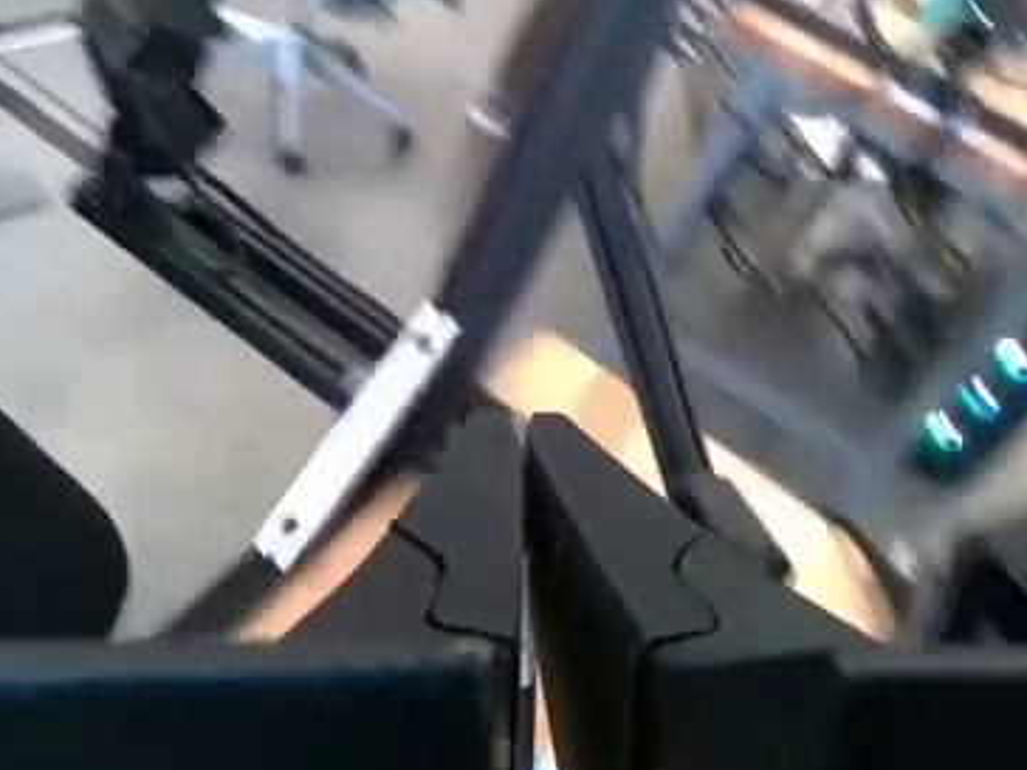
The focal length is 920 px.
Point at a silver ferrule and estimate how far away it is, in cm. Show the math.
Position in the image: (359, 432)
Edge pixels: (271, 561), (445, 314)
Apparent span = √((445 − 271)² + (561 − 314)²) = 302 px
Actual span ≈ 15.3 cm
Distance = focal length × actual span / apparent span = 920 × 15.3 / 302 = 46.6 cm
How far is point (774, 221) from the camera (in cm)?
249.4
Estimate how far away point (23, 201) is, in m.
0.707
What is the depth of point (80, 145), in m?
2.077
